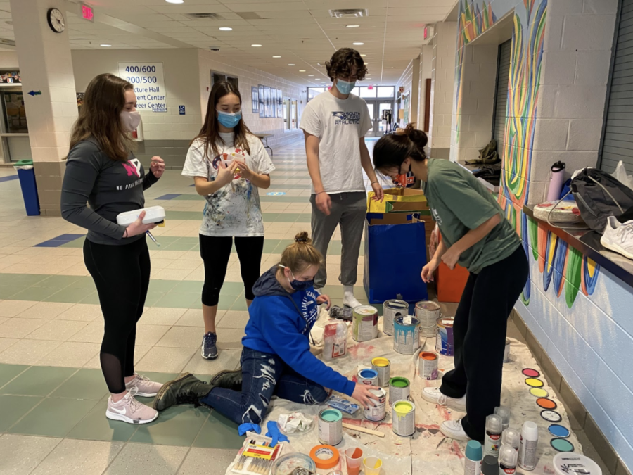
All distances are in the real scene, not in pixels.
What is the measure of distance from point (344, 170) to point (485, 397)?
1652mm

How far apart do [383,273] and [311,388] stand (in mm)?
1378

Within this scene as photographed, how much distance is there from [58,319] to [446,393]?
2594 millimetres

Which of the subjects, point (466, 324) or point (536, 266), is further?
point (536, 266)

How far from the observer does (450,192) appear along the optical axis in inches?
69.6

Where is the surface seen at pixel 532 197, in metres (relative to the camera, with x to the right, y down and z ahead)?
(1.30, -0.24, 2.86)

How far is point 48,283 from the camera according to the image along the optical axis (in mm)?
3928

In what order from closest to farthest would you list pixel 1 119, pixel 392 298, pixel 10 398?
pixel 10 398
pixel 392 298
pixel 1 119

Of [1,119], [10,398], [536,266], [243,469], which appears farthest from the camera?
[1,119]

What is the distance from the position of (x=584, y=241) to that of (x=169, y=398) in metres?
2.02

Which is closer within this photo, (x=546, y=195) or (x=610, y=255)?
(x=610, y=255)

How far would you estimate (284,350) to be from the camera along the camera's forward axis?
80.7 inches

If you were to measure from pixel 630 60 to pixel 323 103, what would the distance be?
1659 mm

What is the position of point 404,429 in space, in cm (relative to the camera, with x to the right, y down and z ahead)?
(37, 81, 201)

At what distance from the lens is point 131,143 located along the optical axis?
2078 mm

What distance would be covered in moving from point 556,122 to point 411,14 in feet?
17.0

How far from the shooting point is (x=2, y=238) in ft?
17.7

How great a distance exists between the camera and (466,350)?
1918 millimetres

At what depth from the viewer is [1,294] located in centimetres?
370

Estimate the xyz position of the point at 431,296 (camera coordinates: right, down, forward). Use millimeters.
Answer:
(876, 450, 3615)

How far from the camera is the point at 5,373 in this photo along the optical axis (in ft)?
8.50

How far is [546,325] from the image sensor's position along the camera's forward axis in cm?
261

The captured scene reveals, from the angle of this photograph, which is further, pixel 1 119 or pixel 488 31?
pixel 1 119
